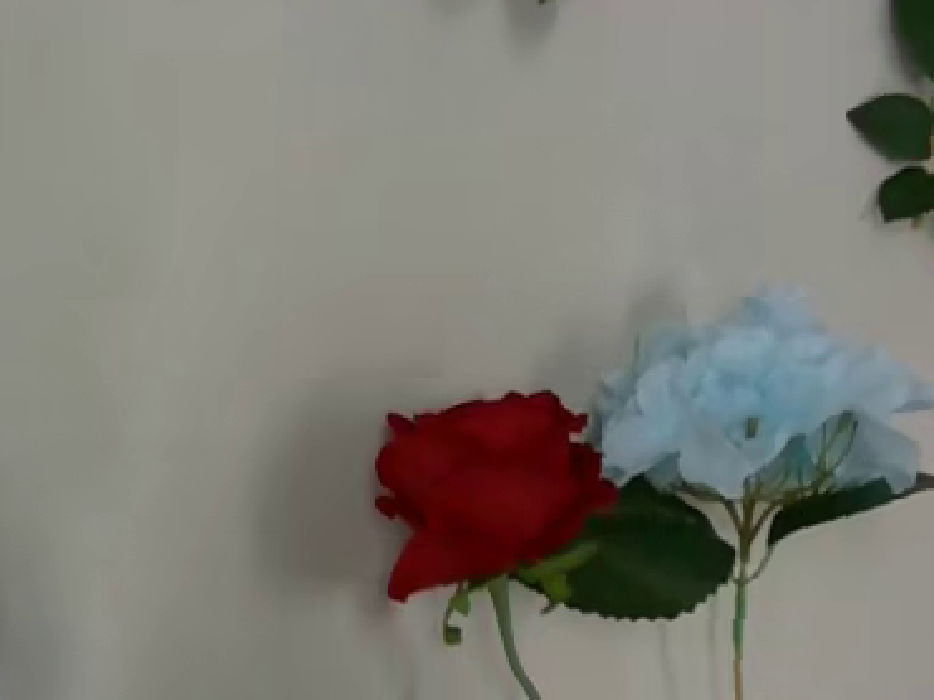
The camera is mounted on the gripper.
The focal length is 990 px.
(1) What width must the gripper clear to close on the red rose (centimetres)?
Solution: 8.3 cm.
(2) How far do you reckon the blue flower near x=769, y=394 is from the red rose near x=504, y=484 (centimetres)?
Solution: 11.9 cm.
